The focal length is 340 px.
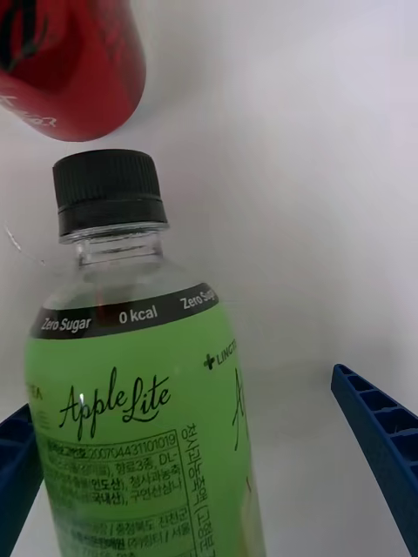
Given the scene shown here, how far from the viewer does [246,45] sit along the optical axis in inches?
5.14

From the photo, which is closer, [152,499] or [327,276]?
[152,499]

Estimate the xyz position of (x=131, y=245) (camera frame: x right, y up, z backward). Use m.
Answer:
(-0.021, 0.009, -0.096)

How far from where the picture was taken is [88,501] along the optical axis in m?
0.081

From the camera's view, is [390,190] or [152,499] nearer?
[152,499]

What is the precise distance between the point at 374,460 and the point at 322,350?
0.153 feet

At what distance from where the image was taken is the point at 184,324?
0.085 metres

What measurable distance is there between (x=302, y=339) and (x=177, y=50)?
125 millimetres

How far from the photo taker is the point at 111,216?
9.1 cm

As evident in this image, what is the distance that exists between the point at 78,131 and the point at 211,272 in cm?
7.1

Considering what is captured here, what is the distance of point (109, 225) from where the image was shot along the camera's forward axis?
0.297 ft

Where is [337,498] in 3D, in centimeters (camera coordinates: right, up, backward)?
(5.8, -9.7, -15.0)

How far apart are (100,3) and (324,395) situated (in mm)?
151

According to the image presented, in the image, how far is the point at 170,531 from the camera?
0.268 ft

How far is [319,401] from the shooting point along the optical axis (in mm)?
145

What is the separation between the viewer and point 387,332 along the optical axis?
14.3 cm

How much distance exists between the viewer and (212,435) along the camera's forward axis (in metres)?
0.087

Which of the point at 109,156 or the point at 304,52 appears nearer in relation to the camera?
the point at 109,156

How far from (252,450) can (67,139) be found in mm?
147

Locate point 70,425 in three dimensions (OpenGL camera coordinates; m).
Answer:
(-0.032, -0.034, -0.080)
